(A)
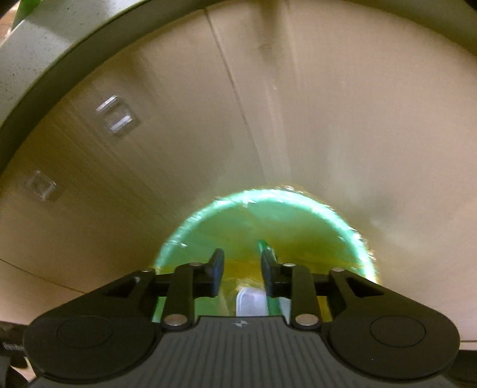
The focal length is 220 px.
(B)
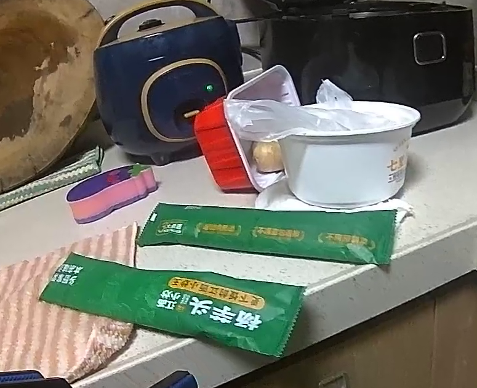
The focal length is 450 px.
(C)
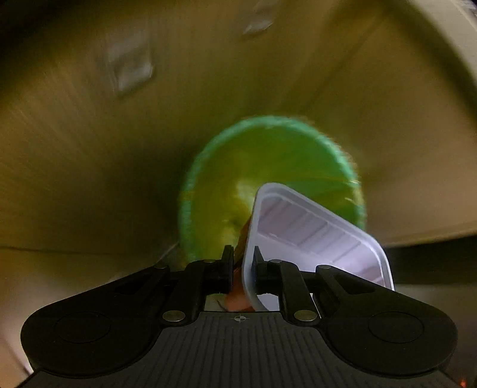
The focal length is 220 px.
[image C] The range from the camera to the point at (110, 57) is 0.08m.
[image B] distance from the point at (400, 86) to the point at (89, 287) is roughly 0.41m
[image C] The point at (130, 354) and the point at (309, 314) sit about 0.05m from each other.
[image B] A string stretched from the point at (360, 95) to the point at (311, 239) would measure 0.25m.
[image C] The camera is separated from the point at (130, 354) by 0.04m.
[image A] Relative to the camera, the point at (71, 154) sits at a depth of 0.17m.
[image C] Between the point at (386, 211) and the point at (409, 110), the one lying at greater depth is the point at (386, 211).
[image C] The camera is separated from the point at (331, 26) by 0.21m.
